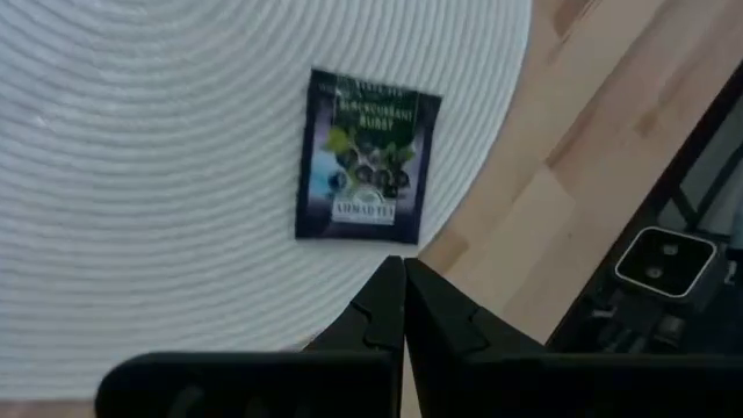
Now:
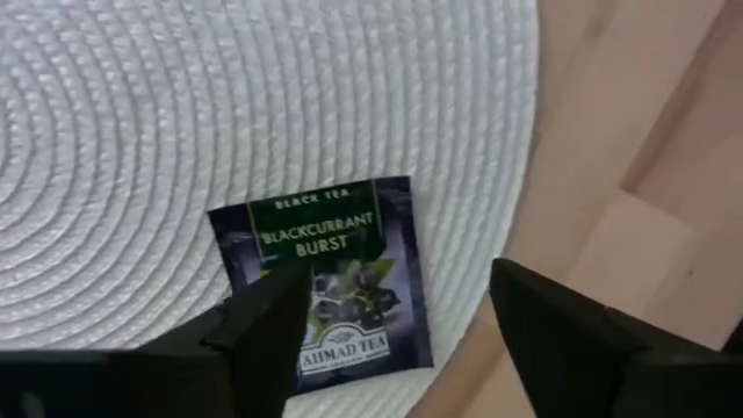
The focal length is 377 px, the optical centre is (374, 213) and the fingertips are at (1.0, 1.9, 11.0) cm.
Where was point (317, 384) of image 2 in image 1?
[340, 231]
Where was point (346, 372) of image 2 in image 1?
[362, 228]
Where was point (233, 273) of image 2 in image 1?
[311, 117]
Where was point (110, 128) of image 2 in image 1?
out of view
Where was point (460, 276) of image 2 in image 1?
[448, 184]
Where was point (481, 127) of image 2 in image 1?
[484, 87]
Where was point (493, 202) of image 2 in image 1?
[478, 140]
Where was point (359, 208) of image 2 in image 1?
[406, 107]
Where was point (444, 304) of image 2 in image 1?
[434, 201]
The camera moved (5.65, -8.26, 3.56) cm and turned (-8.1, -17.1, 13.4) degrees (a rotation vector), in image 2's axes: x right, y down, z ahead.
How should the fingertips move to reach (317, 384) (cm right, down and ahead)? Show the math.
Same point in image 1: (340, 231)
Lens distortion: small
With the camera's turn undone = (340, 231) rotated by (8.1, 17.1, -13.4) degrees = (452, 172)
Disparity in y = 172 - 384 = -212 px
Pixels from centre = 172 - 213 = -41 px
Depth = (focal length * move down - pixels from centre * move ahead) / disparity = (377 * (-8.26) - (-41) * 3.56) / (-212) = (-3114.02 - (-145.96)) / (-212) = -2968.06 / (-212) = 14.0 cm
Right of the camera = (x - centre x) * depth / focal length = (317 - 374) * 14.0 / 377 = -2.1 cm
Down from the camera = (y - centre y) * depth / focal length = (384 - 213) * 14.0 / 377 = 6.4 cm
From the fingertips = (right, down, depth) - fingertips = (-2.1, 6.4, 14.0) - (1.0, 1.9, 11.0) = (-3.1, 4.5, 3.0) cm
Between the fingers? no
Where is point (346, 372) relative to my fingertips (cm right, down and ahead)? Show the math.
Same point in image 1: (362, 228)
Lens distortion: small
With the camera's turn undone = (362, 228) rotated by (8.1, 17.1, -13.4) degrees = (474, 163)
Disparity in y = 163 - 372 = -209 px
Pixels from centre = 163 - 213 = -50 px
Depth = (focal length * move down - pixels from centre * move ahead) / disparity = (377 * (-8.26) - (-50) * 3.56) / (-209) = (-3114.02 - (-178)) / (-209) = -2936.02 / (-209) = 14.0 cm
Right of the camera = (x - centre x) * depth / focal length = (346 - 374) * 14.0 / 377 = -1.0 cm
Down from the camera = (y - centre y) * depth / focal length = (372 - 213) * 14.0 / 377 = 5.9 cm
From the fingertips = (right, down, depth) - fingertips = (-1.0, 5.9, 14.0) - (1.0, 1.9, 11.0) = (-2.0, 4.0, 3.0) cm
Between the fingers? no
